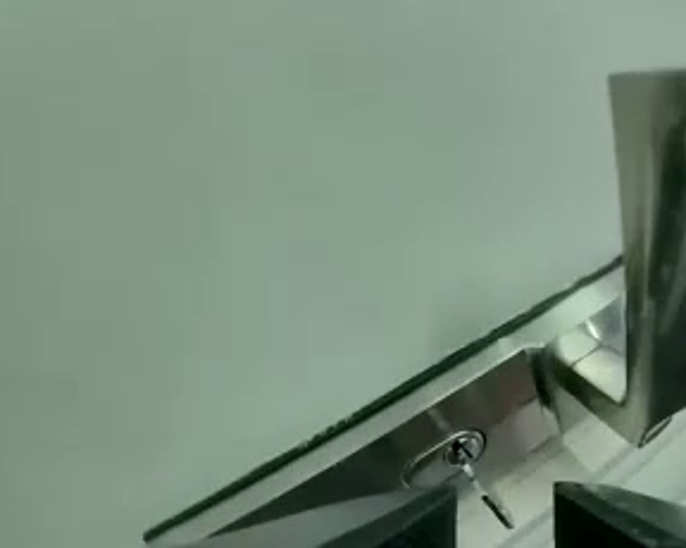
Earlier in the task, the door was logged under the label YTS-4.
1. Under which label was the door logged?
YTS-4
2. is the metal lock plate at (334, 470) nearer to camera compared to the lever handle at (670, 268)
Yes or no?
no
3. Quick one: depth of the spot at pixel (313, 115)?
106 millimetres
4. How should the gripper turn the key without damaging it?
Grip it squarely and turn it gently in line with the keyhole, without bending it sideways.
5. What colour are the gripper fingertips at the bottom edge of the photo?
The gripper fingertips are black or very dark.
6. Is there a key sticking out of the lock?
Yes, a key is sticking out of the lock.
